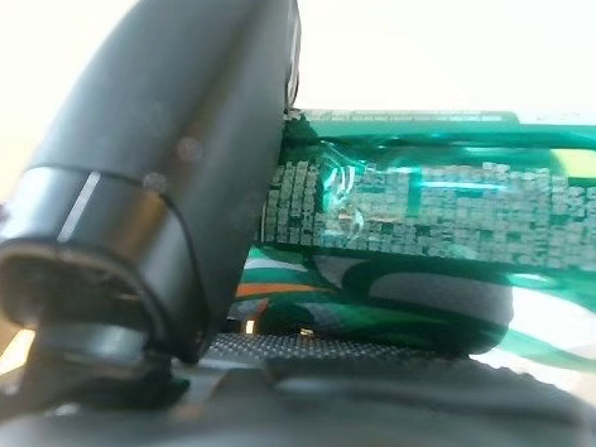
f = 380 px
<question>i need the depth for point 298,239
Give it in mm. Roughly is fine. Don't use digits.</question>
<answer>Seventy-five millimetres</answer>
<question>Roughly how far is the can at 471,227 from point 368,169 in the actual scene (mm)? Roughly is fine. Don't use digits.</question>
<answer>Twenty-two millimetres</answer>
<question>does the can at 471,227 sit further than 40 millimetres away from the lens</question>
<answer>Yes</answer>
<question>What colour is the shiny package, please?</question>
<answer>The shiny package is mostly green.</answer>
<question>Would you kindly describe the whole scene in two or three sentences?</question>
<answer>A dark, smooth gripper part takes up the left side of the view, beside a glossy green package printed with pale text and curved designs. A dark, textured surface runs along the bottom, and the background at the top is bright and washed out.</answer>
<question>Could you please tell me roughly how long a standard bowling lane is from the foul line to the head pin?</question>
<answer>It is about 18.3 metres, or 60 feet, long.</answer>
<question>How far away from the viewer does point 368,169 sit (mm)? Roughly is fine. Don't use digits.</question>
<answer>Seventy-six millimetres</answer>
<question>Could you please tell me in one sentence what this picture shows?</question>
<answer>A close-up view shows a black gripper part next to a shiny green package with blocks of small, unreadable print.</answer>
